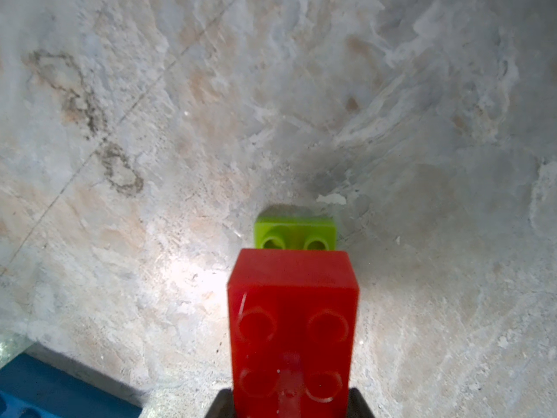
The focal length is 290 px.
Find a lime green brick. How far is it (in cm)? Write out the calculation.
Position in the image: (272, 234)
Edge pixels: (254, 232), (336, 234)
Apparent span = √((336 − 254)² + (234 − 232)²) = 82 px
True span ≈ 3.2 cm
Depth = focal length × true span ÷ apparent span = 290 × 3.2 ÷ 82 = 11.3 cm
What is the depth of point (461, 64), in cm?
10.1
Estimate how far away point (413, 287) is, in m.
0.125
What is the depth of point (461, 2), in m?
0.096
